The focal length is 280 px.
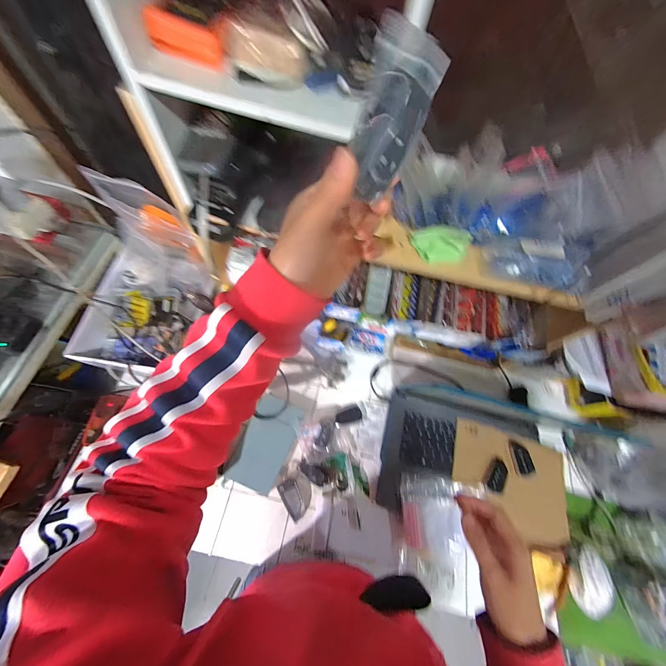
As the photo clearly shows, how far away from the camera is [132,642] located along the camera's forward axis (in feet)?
0.44

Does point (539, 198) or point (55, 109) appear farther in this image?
point (55, 109)

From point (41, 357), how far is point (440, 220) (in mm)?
691

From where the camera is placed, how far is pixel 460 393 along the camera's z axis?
645 mm

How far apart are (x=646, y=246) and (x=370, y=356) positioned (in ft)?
1.52

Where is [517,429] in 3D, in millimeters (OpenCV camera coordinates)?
(406, 213, 620)

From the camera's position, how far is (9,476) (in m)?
0.39

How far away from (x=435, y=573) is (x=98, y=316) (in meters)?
0.80

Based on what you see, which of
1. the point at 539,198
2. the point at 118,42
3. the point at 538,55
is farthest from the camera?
the point at 538,55

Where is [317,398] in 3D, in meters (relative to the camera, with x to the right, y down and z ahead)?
(-0.034, 0.146, 0.627)

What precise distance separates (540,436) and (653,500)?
19.7 centimetres

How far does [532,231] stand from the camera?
1.341 ft

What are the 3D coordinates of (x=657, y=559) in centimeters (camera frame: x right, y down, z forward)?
(59.9, 41.8, 51.9)

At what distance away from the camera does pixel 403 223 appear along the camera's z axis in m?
0.44

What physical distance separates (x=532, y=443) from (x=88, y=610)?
2.383 ft

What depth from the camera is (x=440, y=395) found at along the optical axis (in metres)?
0.64

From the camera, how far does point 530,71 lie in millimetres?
691

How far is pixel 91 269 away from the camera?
54.4 centimetres

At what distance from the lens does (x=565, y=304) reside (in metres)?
0.42

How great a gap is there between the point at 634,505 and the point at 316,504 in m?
0.63

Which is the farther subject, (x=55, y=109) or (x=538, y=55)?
(x=538, y=55)

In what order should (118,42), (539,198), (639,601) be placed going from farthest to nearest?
(639,601)
(539,198)
(118,42)
